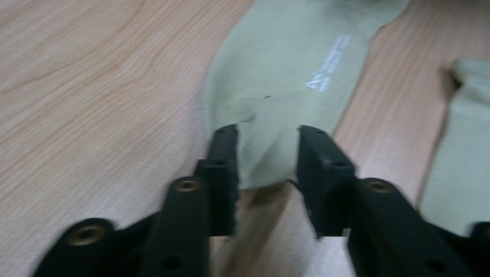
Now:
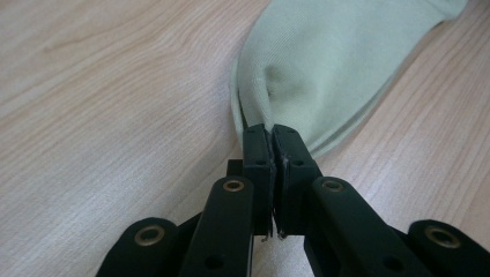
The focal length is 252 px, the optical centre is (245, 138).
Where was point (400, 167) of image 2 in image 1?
[380, 161]
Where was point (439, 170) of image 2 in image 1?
[419, 157]
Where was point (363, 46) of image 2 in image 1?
[325, 49]
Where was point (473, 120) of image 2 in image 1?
[441, 105]
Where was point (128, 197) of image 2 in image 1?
hidden
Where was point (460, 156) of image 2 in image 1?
[436, 141]
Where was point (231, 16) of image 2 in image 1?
[193, 37]
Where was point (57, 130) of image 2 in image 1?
[19, 172]
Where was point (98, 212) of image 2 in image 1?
hidden
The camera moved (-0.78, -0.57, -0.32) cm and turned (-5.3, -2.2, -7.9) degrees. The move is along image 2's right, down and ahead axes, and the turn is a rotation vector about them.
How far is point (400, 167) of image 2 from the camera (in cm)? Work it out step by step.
Same point in image 1: (380, 161)
Lens distortion: small
With the camera's turn undone = (380, 161) rotated by (5.3, 2.2, 7.9) degrees = (389, 157)
Disparity in x = 389 - 400 = -11 px
Pixels from centre = 389 - 245 = 144 px
Depth = (focal length × move right - pixels from centre × move ahead) / disparity = (252 × (-0.78) - 144 × (-0.32)) / (-11) = (-196.56 - (-46.08)) / (-11) = -150.48 / (-11) = 13.7 cm
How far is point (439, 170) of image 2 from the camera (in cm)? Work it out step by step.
Same point in image 1: (419, 157)
Lens distortion: small
With the camera's turn undone = (419, 157) rotated by (5.3, 2.2, 7.9) degrees = (430, 159)
Disparity in y = 159 - 170 = -11 px
Pixels from centre = 159 - 138 = 21 px
Depth = (focal length × move down - pixels from centre × move ahead) / disparity = (252 × (-0.57) - 21 × (-0.32)) / (-11) = (-143.64 - (-6.72)) / (-11) = -136.92 / (-11) = 12.4 cm
